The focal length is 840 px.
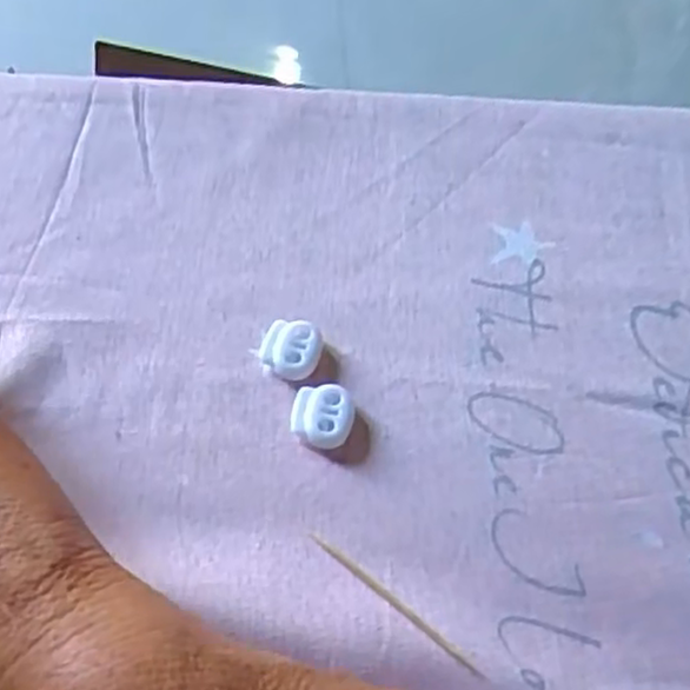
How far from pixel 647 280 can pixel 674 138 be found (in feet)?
0.258

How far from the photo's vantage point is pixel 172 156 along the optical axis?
32.8 centimetres

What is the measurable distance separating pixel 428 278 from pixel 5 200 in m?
0.157

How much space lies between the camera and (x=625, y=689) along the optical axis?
9.25 inches

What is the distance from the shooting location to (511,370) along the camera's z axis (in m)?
0.293

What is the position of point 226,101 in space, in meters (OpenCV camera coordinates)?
(-0.049, -0.097, 0.347)

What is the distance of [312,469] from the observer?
0.852 ft

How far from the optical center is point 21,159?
312 millimetres

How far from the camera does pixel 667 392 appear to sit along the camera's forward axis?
296 millimetres

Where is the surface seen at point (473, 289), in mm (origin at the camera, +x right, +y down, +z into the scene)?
(45, -19, 312)

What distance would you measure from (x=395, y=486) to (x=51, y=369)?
11.7 cm

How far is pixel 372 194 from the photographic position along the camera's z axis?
331 mm

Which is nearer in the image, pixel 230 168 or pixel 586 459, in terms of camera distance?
pixel 586 459

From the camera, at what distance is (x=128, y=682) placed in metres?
0.142

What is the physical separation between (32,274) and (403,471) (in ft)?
0.472

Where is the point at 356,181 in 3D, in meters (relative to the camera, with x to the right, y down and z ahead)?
(0.003, -0.062, 0.333)

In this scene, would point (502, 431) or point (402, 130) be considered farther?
point (402, 130)

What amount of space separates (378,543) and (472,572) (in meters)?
0.029

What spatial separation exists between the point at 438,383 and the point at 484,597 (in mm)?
74

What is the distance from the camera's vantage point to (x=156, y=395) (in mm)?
266

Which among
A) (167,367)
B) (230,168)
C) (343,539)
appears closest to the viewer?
(343,539)

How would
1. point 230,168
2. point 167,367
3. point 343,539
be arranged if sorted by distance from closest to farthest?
1. point 343,539
2. point 167,367
3. point 230,168

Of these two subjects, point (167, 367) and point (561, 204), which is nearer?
point (167, 367)
